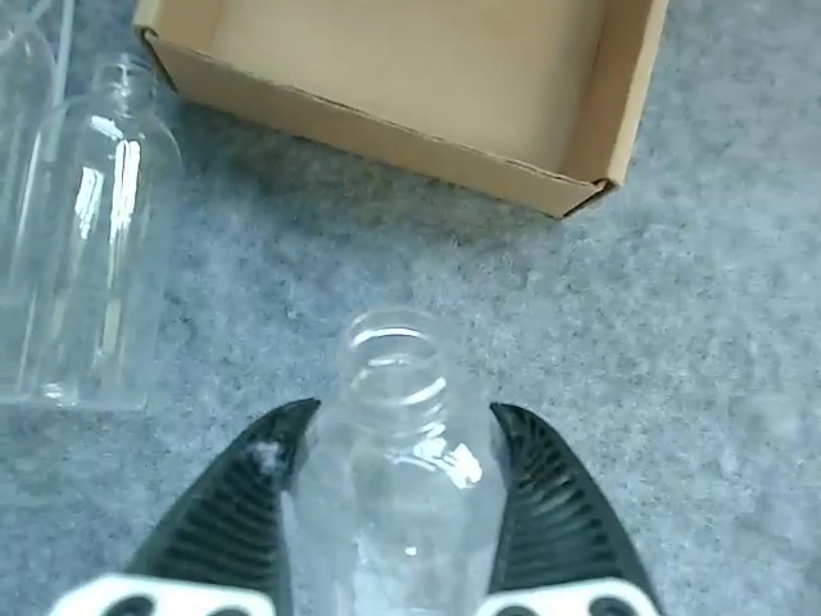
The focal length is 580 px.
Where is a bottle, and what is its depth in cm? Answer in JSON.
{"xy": [104, 176], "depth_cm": 20.1}
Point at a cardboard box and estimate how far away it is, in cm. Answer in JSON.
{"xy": [508, 99], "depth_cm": 22.2}
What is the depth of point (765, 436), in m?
0.220
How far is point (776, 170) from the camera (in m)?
0.235
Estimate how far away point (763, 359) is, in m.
0.224
